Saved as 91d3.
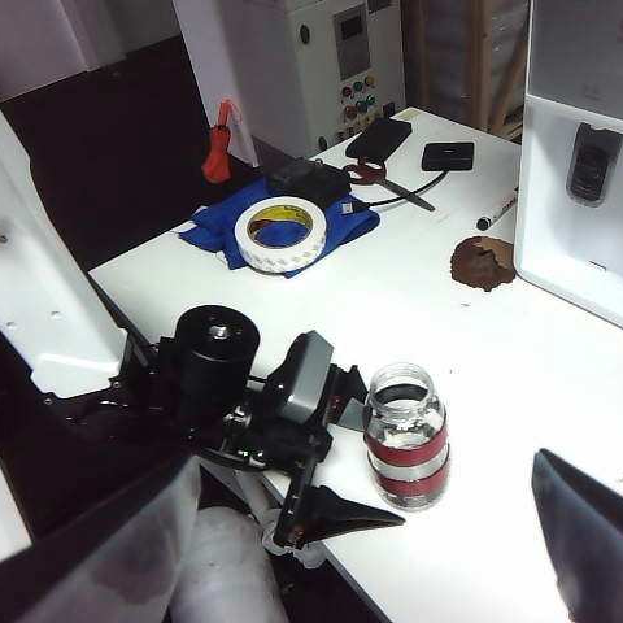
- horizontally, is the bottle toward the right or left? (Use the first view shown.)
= right
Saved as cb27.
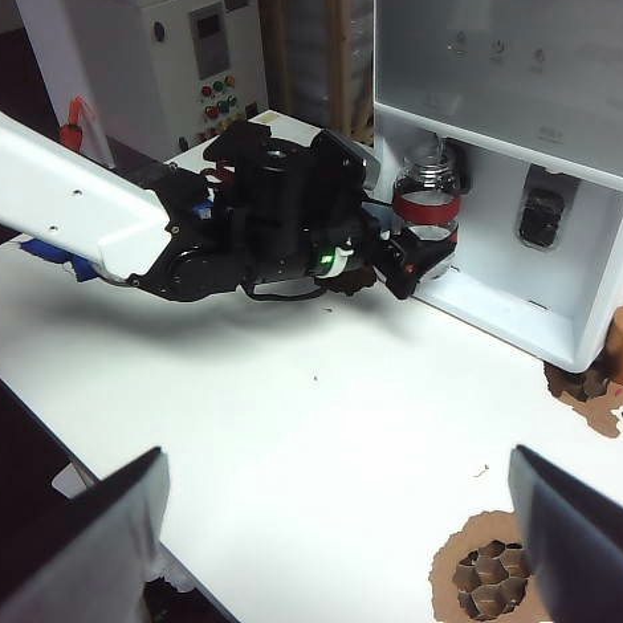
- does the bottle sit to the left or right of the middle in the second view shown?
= right
